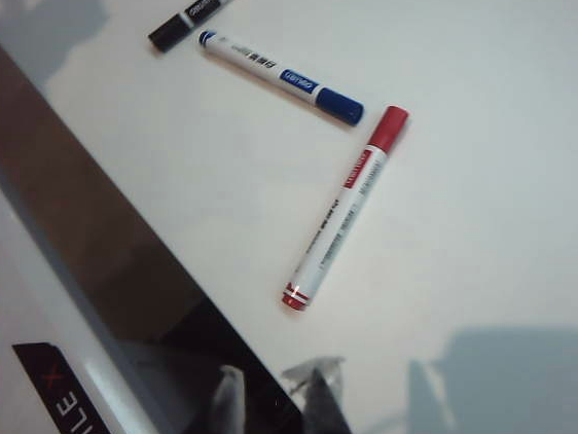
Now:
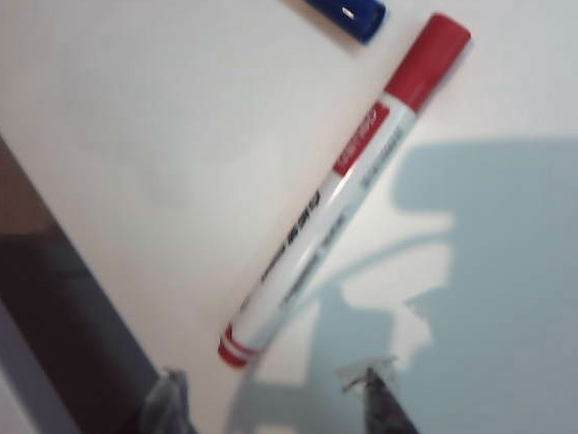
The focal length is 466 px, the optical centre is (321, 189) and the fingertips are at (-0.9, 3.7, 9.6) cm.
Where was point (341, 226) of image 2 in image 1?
[352, 216]
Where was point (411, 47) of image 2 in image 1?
[379, 122]
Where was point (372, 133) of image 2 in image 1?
[364, 165]
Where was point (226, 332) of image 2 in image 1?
[287, 287]
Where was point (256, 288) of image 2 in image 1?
[304, 258]
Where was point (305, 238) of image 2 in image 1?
[332, 225]
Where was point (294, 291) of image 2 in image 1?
[327, 258]
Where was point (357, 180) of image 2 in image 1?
[357, 190]
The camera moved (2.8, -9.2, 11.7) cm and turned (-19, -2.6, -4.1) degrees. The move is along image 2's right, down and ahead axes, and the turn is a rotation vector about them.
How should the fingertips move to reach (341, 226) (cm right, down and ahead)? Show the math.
In image 1: (352, 216)
Lens distortion: small
Without the rotation = (352, 216) rotated by (19, 2.6, 4.1) degrees = (379, 61)
Shift in y = 61 - 226 = -165 px
Pixels from centre = 61 - 189 = -128 px
Depth = (focal length * move down - pixels from centre * move ahead) / shift = (466 * (-9.2) - (-128) * 11.7) / (-165) = (-4287.2 - (-1497.6)) / (-165) = -2789.6 / (-165) = 16.9 cm
Right of the camera = (x - centre x) * depth / focal length = (341 - 321) * 16.9 / 466 = 0.7 cm
Down from the camera = (y - centre y) * depth / focal length = (226 - 189) * 16.9 / 466 = 1.3 cm
Offset = (right, down, depth) - fingertips = (0.7, 1.3, 16.9) - (-0.9, 3.7, 9.6) = (1.6, -2.4, 7.3) cm
Would the fingertips close on that exact spot? no
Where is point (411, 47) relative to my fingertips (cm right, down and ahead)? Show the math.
In image 1: (379, 122)
Lens distortion: small
Without the rotation = (379, 122) rotated by (19, 2.6, 4.1) degrees = (420, -45)
Shift in y = -45 - 47 = -92 px
Pixels from centre = -45 - 189 = -234 px
Depth = (focal length * move down - pixels from centre * move ahead) / shift = (466 * (-9.2) - (-234) * 11.7) / (-92) = (-4287.2 - (-2737.8)) / (-92) = -1549.4 / (-92) = 16.8 cm
Right of the camera = (x - centre x) * depth / focal length = (411 - 321) * 16.8 / 466 = 3.2 cm
Down from the camera = (y - centre y) * depth / focal length = (47 - 189) * 16.8 / 466 = -5.1 cm
Offset = (right, down, depth) - fingertips = (3.2, -5.1, 16.8) - (-0.9, 3.7, 9.6) = (4.1, -8.8, 7.2) cm
Would the fingertips close on that exact spot? no
